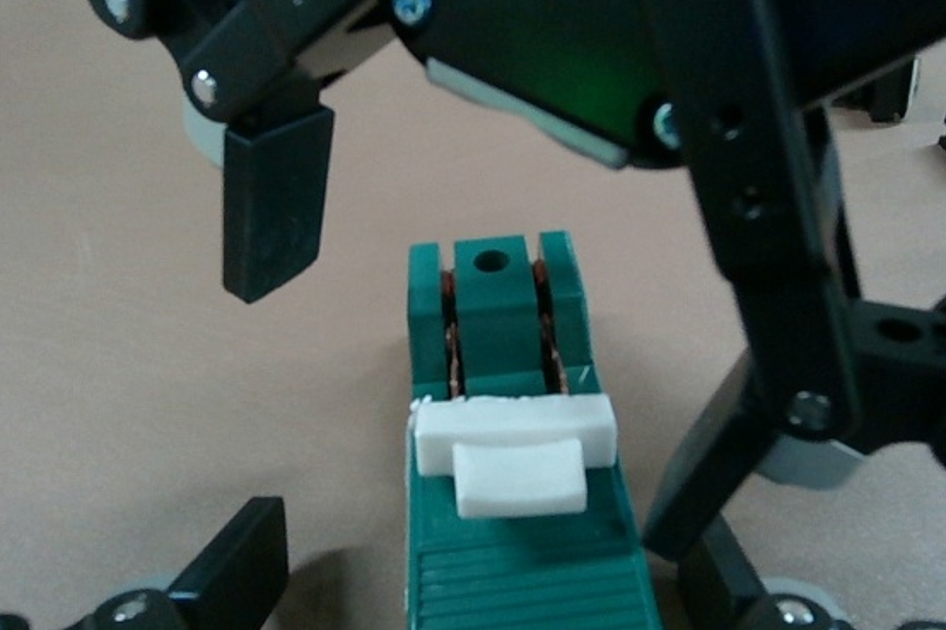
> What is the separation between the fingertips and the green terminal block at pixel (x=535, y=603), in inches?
~2.0 inches
